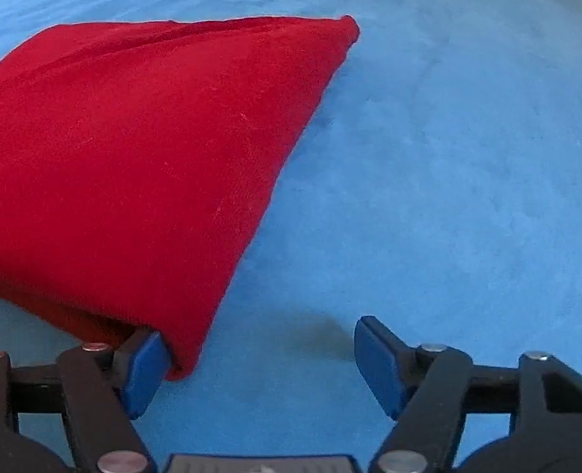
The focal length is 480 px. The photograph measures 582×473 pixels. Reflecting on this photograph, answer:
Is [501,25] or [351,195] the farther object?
[501,25]

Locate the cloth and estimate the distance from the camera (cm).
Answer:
(101,164), 16.2 cm

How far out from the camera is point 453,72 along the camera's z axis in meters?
0.311

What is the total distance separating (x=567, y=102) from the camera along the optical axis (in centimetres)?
29.8

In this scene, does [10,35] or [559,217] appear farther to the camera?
[10,35]

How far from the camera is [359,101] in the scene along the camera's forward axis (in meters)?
0.261

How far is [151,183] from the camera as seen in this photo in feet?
0.515

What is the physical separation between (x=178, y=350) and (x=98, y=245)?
0.042 metres

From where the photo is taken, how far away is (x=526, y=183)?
0.676ft

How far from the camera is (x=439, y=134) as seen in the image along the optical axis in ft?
0.773

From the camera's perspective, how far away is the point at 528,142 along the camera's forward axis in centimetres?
23.7

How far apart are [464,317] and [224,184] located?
0.096 meters

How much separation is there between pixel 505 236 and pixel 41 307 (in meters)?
0.180

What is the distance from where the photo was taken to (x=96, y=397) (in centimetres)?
7.2

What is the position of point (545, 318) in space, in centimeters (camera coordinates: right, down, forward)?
(9.3, 3.0, 15.4)

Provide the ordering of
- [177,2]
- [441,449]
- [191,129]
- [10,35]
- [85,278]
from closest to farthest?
1. [441,449]
2. [85,278]
3. [191,129]
4. [10,35]
5. [177,2]

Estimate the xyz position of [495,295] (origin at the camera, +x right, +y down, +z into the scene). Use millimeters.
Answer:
(76, 22, 163)

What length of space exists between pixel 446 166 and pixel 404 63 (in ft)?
0.441
